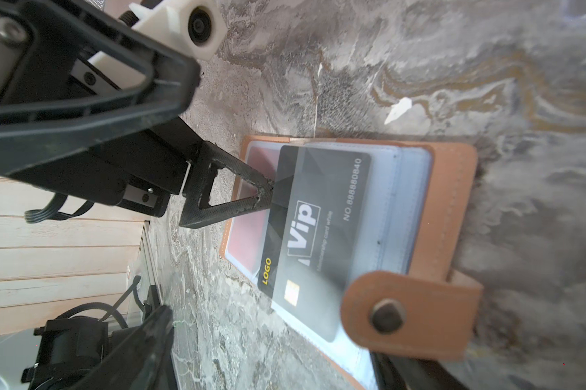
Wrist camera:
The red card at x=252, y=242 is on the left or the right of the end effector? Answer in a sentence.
With respect to the fingers, the red card at x=252, y=242 is located on the left.
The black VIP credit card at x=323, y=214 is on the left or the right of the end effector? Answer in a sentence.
With respect to the fingers, the black VIP credit card at x=323, y=214 is located on the right.
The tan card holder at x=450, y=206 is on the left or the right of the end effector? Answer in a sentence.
With respect to the fingers, the tan card holder at x=450, y=206 is located on the right.
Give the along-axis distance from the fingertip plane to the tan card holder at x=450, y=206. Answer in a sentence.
To be level with the tan card holder at x=450, y=206, the gripper must still advance 0.7 centimetres.
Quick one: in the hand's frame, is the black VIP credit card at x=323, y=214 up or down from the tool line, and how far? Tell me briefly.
Move the gripper 2.7 centimetres up.
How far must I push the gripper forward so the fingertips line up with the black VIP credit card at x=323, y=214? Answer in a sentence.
Projected onto the approach axis, the distance from the fingertips to the black VIP credit card at x=323, y=214 comes to 3.4 centimetres.
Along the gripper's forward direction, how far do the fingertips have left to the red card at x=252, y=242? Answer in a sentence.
The approach depth from the fingertips to the red card at x=252, y=242 is about 6.9 centimetres.
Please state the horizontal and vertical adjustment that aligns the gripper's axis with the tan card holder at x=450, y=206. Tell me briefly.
Move the gripper 6.3 centimetres right and 4.7 centimetres up.
